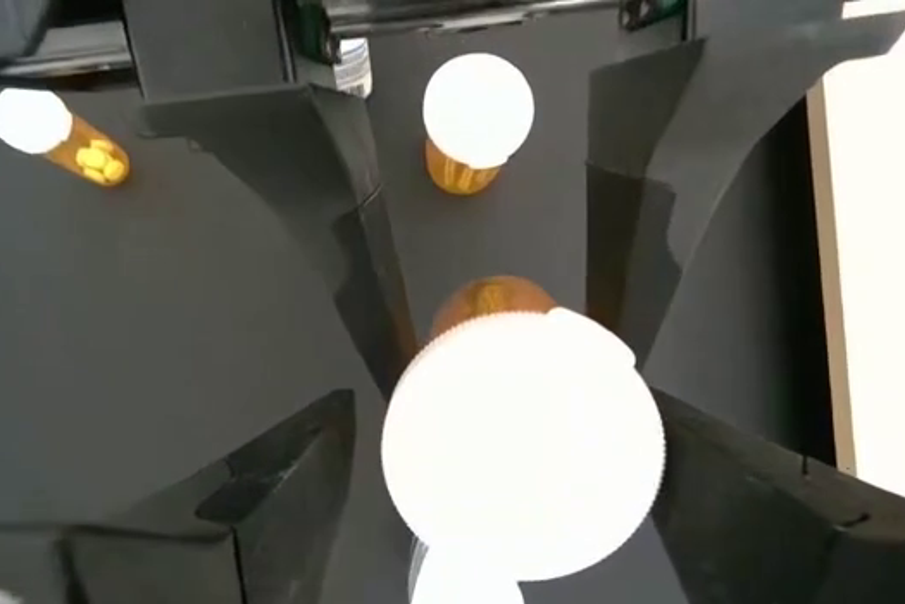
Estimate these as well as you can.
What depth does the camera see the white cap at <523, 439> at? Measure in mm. 90 mm
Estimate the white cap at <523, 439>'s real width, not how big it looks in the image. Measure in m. 0.046 m
